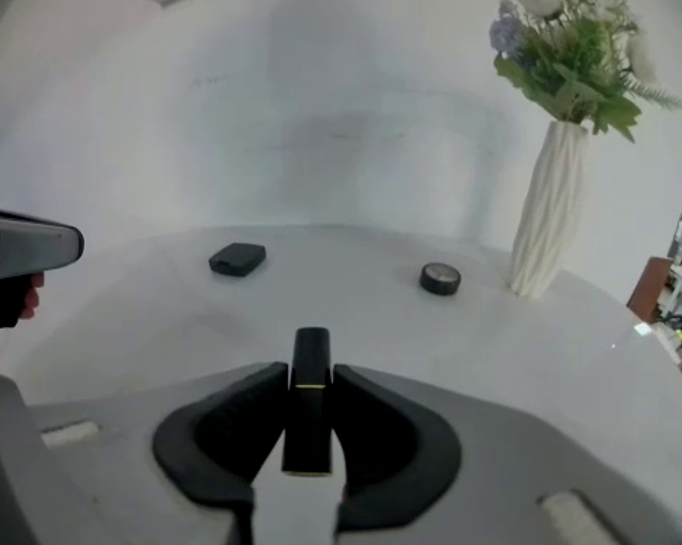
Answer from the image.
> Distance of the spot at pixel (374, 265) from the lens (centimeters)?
31.7
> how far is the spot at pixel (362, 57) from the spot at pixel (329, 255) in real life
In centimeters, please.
35.6
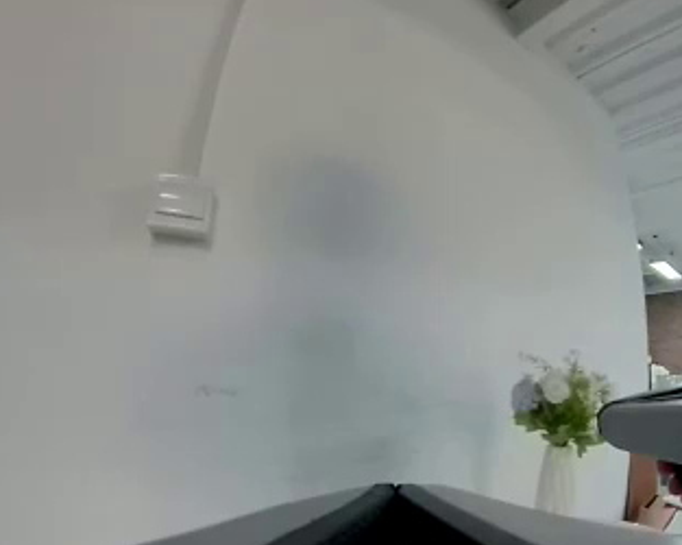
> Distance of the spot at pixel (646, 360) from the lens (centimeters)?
118.3
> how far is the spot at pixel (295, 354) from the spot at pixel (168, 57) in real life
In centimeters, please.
58.2
